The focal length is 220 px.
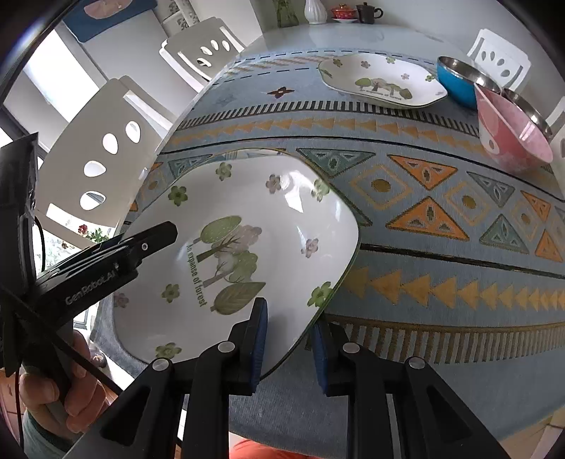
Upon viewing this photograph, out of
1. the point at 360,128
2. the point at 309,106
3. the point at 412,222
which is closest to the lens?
the point at 412,222

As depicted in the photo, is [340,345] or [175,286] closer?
[340,345]

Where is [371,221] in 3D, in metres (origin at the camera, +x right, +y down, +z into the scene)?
(0.070, -0.024, 0.166)

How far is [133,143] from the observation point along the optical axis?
0.319 meters

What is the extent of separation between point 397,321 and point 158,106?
55.4cm

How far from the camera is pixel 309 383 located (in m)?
0.131

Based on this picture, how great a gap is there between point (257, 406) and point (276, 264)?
0.108m

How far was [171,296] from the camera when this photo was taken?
0.141 meters

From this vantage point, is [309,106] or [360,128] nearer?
[360,128]

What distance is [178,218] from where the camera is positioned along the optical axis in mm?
151

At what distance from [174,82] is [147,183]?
0.359 m

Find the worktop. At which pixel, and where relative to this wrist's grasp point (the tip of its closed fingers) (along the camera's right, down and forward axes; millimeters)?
(441,353), offset (114, 39, -13)

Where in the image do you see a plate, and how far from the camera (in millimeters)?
(248, 248), 144 millimeters

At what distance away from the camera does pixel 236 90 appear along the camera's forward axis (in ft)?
1.007

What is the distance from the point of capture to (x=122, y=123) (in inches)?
11.28

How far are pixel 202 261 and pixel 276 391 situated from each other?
0.108 m

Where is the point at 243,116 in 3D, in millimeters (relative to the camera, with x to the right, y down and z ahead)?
(-58, -189, 261)

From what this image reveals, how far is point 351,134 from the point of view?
0.207 metres

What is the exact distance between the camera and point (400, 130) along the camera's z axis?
19.7 cm
